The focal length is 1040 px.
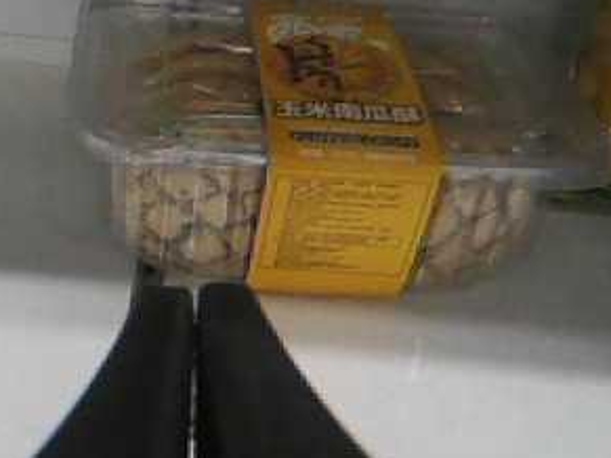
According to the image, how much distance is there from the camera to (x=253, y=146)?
0.433m

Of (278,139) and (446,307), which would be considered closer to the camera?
(278,139)

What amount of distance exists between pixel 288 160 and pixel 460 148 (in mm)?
77

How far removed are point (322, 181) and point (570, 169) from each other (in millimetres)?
105

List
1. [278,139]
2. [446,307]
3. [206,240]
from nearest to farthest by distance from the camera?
[278,139], [206,240], [446,307]

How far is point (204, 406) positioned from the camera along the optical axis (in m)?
0.097

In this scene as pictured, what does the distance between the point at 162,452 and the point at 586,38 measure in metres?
0.541

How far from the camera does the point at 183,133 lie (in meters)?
0.438

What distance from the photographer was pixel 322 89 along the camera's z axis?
18.36 inches

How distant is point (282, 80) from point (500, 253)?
0.425 ft

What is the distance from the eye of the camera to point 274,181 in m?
0.434

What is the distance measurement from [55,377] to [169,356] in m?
0.355

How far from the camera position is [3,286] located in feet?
1.564

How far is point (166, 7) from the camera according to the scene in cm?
53.3

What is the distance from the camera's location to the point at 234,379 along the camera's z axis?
0.095 metres

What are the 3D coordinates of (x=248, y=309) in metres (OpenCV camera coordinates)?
(-0.006, 0.008, 0.111)

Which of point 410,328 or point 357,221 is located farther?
point 410,328

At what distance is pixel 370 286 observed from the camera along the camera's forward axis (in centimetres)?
49.0

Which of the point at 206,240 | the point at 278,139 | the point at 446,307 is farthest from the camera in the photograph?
the point at 446,307

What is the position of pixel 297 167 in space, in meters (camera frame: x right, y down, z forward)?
(-0.003, -0.025, 0.431)

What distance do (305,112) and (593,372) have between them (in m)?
0.171

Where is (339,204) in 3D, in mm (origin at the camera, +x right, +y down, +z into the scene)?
(14, -10, 447)
